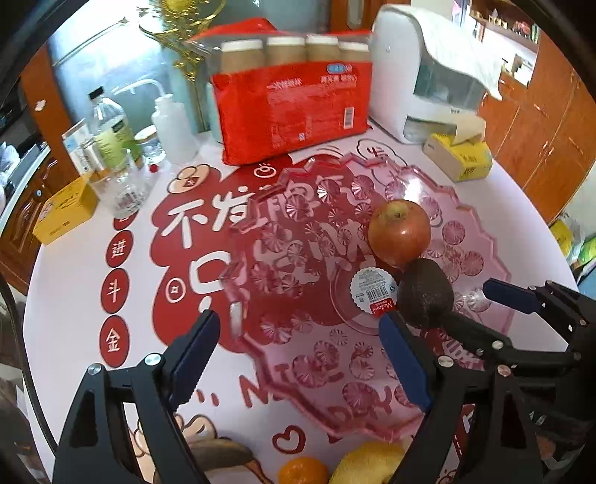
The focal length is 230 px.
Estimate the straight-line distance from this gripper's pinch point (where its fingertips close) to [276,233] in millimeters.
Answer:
101

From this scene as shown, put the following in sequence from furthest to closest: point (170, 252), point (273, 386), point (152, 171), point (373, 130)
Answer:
point (373, 130), point (152, 171), point (170, 252), point (273, 386)

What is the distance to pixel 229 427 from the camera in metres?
0.155

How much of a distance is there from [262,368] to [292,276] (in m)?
0.102

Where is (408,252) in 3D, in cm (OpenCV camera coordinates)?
(10.8, 0.0, 20.3)

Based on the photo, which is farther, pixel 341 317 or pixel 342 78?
pixel 342 78

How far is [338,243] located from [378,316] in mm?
93

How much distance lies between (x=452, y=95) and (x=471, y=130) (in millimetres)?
86

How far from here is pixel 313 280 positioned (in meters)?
0.232

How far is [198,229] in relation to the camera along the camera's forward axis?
0.272 metres

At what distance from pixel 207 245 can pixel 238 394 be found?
0.562 feet

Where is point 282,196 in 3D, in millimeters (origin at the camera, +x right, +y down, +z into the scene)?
(-14, -55, 221)

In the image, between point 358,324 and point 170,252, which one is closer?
point 358,324

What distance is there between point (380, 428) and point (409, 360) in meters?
0.073

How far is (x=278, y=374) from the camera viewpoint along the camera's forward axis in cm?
12.8

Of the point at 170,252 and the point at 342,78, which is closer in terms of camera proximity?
the point at 170,252

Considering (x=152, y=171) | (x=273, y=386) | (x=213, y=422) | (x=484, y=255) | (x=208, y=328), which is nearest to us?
(x=208, y=328)

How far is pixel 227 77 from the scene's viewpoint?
21.7cm

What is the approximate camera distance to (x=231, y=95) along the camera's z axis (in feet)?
0.780

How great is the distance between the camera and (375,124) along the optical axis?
43.1 centimetres

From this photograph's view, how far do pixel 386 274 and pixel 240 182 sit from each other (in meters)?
0.234

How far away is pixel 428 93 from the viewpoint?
0.285 metres

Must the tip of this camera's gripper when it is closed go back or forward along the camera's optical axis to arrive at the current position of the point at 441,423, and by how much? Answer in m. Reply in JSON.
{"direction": "back", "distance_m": 0.089}

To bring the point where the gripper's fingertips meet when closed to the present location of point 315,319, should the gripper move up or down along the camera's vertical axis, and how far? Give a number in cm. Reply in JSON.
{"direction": "down", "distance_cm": 3.0}

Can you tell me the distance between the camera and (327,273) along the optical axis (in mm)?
239

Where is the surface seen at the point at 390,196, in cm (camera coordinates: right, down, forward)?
(11.2, -6.7, 25.3)

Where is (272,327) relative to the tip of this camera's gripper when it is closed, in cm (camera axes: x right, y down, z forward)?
(-1.8, 2.1, 3.4)
